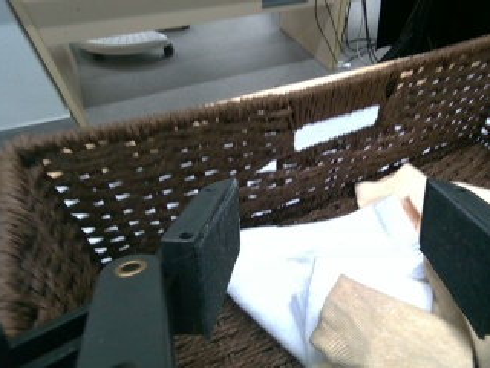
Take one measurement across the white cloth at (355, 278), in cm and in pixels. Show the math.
True size ≈ 12.5 cm
Edge pixels: (242, 307), (421, 262)
Apparent size = sqrt((421 - 242)^2 + (307 - 262)^2) = 185 px
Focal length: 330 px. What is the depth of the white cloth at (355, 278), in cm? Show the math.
Distance = focal length * true size / apparent size = 330 * 12.5 / 185 = 22.3 cm
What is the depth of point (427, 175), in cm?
31.3
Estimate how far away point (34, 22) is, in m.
1.052
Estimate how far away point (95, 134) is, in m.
0.164
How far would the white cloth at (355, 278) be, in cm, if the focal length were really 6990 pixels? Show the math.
Distance = focal length * true size / apparent size = 6990 * 12.5 / 185 = 472.3 cm
